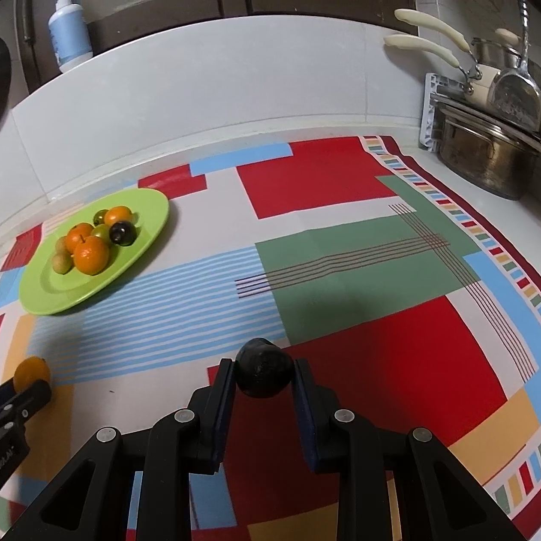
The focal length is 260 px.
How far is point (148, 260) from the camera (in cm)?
23.9
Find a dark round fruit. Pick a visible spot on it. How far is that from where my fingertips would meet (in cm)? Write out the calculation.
Where the fingertips would meet: pixel (265, 367), depth ≈ 12.9 cm
Dark round fruit: pixel (265, 373), depth ≈ 10.1 cm
Ahead = object depth - fingertip depth = 10.1 - 12.9 = -2.8 cm
Right of the fingertips ≈ 0.0 cm
Down from the fingertips ≈ -0.6 cm
Straight-line distance = sqrt(ahead^2 + right^2 + down^2) = sqrt((-2.8)^2 + 0.0^2 + (-0.6)^2) = 2.9 cm
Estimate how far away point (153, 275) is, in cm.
22.4
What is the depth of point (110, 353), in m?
0.173
